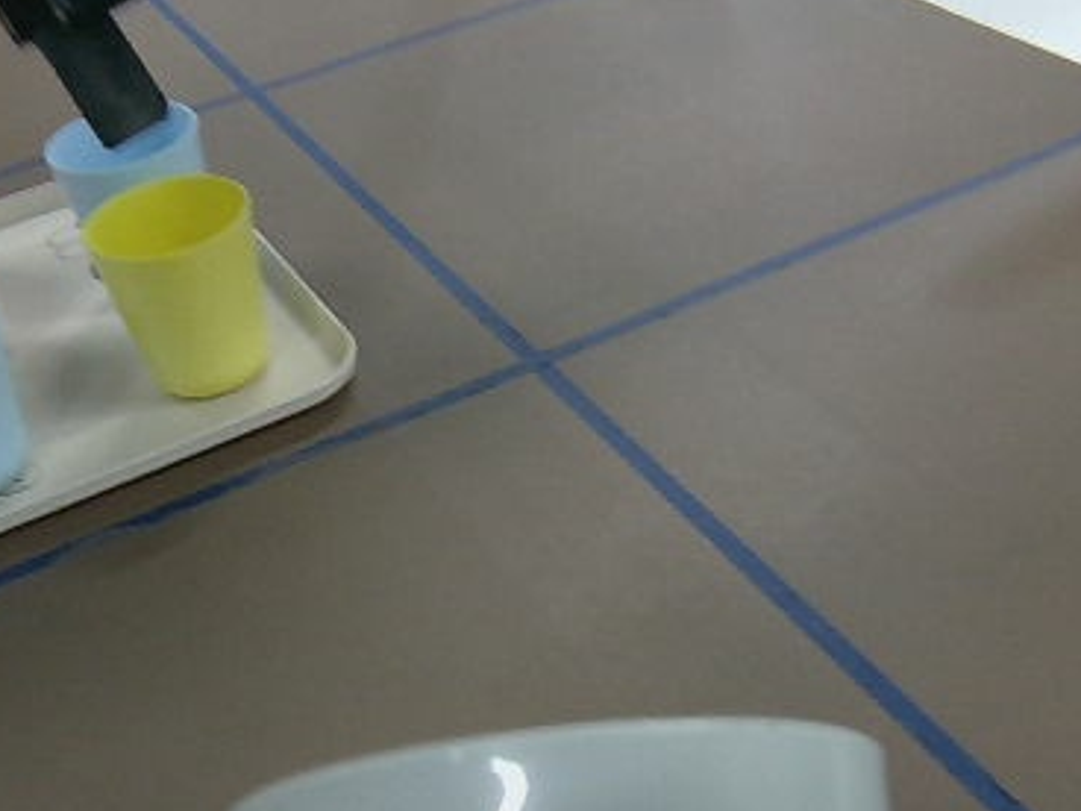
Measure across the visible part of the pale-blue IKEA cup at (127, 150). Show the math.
True size: about 7.6 cm
Edges: (56, 179), (198, 122)
Size in pixels = sqrt((198 - 56)^2 + (179 - 122)^2) = 153 px
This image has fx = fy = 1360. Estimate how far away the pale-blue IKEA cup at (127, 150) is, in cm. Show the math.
Distance = focal length * true size / size in pixels = 1360 * 7.6 / 153 = 67.6 cm
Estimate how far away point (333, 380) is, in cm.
63.2
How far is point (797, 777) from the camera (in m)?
0.123
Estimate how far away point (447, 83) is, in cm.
88.6
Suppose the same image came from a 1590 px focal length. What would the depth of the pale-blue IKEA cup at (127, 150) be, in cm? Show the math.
Distance = focal length * true size / size in pixels = 1590 * 7.6 / 153 = 79.0 cm
